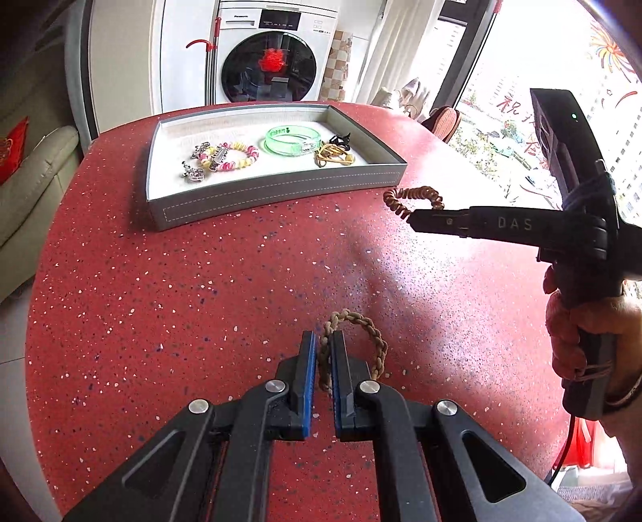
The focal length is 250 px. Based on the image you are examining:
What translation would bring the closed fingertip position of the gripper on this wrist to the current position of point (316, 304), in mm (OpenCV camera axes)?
(-5, -12, 51)

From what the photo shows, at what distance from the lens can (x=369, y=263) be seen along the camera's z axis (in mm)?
215

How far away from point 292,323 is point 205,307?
0.209 feet

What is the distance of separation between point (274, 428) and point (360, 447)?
0.321 feet

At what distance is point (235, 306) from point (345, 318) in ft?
0.259

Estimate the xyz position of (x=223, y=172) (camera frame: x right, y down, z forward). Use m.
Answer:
(-0.112, -0.114, 0.245)

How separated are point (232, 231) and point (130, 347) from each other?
130 millimetres

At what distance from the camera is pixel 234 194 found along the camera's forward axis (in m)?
0.199

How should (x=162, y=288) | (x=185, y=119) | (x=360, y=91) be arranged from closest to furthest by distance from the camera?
1. (x=162, y=288)
2. (x=185, y=119)
3. (x=360, y=91)

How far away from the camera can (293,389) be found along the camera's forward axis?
0.078 meters

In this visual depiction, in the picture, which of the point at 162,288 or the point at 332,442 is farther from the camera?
the point at 162,288

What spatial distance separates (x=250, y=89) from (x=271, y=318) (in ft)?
4.234

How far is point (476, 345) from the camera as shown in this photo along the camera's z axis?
18.9 cm

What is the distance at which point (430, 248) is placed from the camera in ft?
0.810

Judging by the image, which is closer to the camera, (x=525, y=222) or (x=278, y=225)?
(x=525, y=222)

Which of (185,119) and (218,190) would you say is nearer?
(218,190)

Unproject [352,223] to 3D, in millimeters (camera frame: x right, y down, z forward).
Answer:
(28, -50, 240)

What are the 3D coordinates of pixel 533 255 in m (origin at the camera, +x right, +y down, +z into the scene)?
(0.361, -0.033, 0.312)

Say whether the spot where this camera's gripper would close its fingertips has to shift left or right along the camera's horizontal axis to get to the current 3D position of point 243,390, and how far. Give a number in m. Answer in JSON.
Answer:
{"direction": "left", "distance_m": 0.050}

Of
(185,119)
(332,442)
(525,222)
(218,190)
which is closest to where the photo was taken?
(525,222)

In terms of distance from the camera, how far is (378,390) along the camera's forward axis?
0.250 feet

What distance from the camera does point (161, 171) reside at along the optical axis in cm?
23.1

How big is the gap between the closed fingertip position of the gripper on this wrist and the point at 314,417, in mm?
54

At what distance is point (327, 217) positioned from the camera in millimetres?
239

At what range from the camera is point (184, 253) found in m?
0.182

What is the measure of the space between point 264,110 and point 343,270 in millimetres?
304

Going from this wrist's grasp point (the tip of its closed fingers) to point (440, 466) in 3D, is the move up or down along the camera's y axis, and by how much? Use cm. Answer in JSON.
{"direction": "down", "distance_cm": 1.9}
